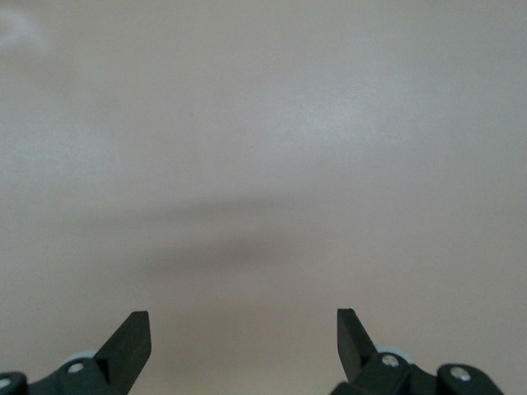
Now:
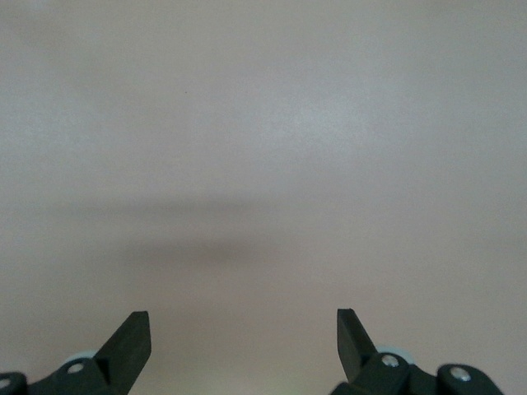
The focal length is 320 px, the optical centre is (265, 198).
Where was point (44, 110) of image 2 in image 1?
[53, 139]
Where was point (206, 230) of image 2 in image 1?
[219, 246]
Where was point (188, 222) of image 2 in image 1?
[201, 239]
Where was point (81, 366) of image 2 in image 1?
on the gripper
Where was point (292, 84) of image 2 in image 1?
[296, 91]
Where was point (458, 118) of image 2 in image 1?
[472, 111]
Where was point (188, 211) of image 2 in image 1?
[201, 227]
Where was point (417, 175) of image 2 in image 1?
[433, 174]
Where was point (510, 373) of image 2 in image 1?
out of view
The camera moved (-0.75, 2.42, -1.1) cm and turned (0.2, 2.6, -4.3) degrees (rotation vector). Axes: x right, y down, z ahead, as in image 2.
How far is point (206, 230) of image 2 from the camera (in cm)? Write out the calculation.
Same point in image 1: (219, 246)
Lens distortion: small
Without the rotation = (219, 246) rotated by (-0.2, -2.6, 4.3) degrees = (201, 243)
Shift in y = 243 − 230 = 13 px
Pixels from centre = 243 − 198 = 45 px
Depth = (focal length × move down − pixels from centre × move ahead) ÷ shift = (320 × 2.42 − 45 × (-1.1)) ÷ 13 = (774.4 − (-49.5)) ÷ 13 = 823.9 ÷ 13 = 63.4 cm
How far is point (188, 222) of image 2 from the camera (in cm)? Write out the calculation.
Same point in image 1: (201, 239)
Lens distortion: small
Without the rotation = (201, 239) rotated by (-0.2, -2.6, 4.3) degrees = (183, 235)
Shift in y = 235 − 222 = 13 px
Pixels from centre = 235 − 198 = 37 px
Depth = (focal length × move down − pixels from centre × move ahead) ÷ shift = (320 × 2.42 − 37 × (-1.1)) ÷ 13 = (774.4 − (-40.7)) ÷ 13 = 815.1 ÷ 13 = 62.7 cm
